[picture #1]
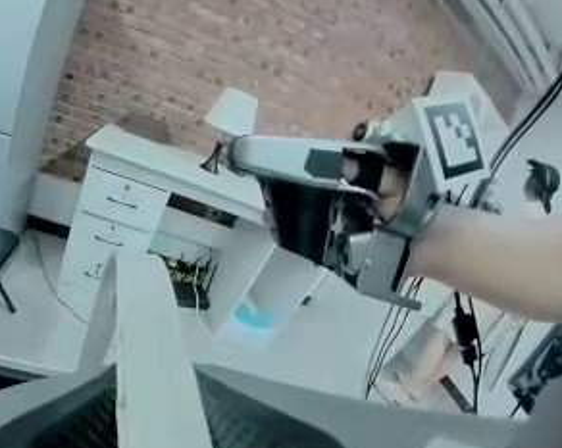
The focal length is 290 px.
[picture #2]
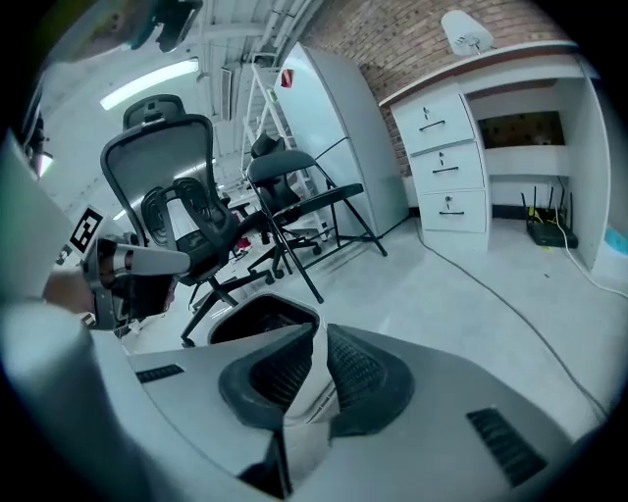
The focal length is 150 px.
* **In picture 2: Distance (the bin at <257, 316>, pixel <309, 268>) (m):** 0.62
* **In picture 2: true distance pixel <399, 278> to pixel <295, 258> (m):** 0.46
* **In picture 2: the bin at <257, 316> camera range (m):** 0.39
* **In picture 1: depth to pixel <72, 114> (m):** 1.15
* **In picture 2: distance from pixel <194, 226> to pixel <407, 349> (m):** 0.72
